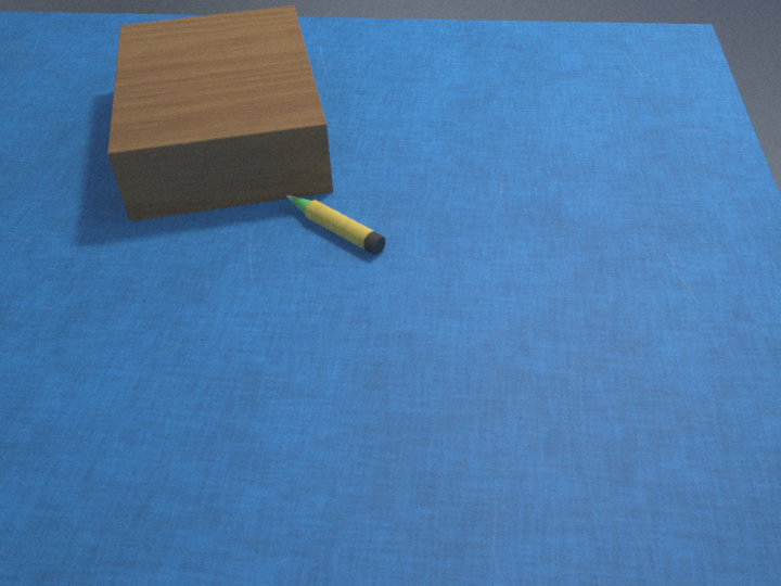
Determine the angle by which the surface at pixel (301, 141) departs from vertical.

0°.

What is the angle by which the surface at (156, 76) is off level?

0°.

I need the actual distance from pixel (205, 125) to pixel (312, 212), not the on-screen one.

4.4 inches.

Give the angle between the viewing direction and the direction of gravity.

47°.

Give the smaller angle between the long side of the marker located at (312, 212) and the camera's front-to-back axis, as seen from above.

47°.

